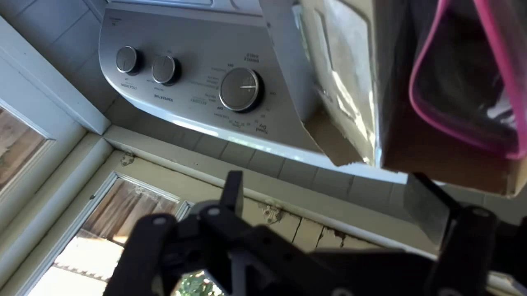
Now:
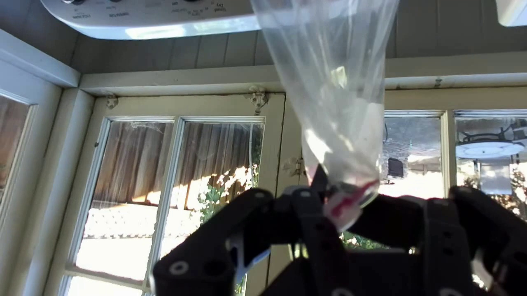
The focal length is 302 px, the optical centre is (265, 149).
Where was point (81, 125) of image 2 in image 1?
[87, 172]
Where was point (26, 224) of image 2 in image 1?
out of view
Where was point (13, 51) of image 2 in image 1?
[57, 89]
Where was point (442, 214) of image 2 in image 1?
on the gripper
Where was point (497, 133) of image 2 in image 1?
out of view
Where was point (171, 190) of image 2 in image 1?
hidden
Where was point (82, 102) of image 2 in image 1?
[100, 150]
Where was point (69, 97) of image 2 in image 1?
[89, 141]
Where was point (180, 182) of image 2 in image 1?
hidden
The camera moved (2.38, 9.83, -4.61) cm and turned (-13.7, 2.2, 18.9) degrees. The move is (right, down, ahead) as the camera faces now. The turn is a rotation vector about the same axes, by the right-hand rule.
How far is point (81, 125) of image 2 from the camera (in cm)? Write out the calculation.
In image 1: (87, 172)
Lens distortion: small
Corrected for the turn = (87, 172) rotated by (13.7, -2.2, -18.9) degrees = (79, 160)
Disparity in y = 160 − 125 = 35 px
Pixels from centre = 160 − 149 = 11 px
Depth = (focal length × move down − pixels from centre × move ahead) ÷ disparity = (302 × 9.83 − 11 × (-4.61)) ÷ 35 = (2968.66 − (-50.71)) ÷ 35 = 3019.37 ÷ 35 = 86.3 cm
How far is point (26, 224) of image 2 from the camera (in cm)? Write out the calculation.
In image 1: out of view, so can't triangulate
Depth ≈ 78.5 cm
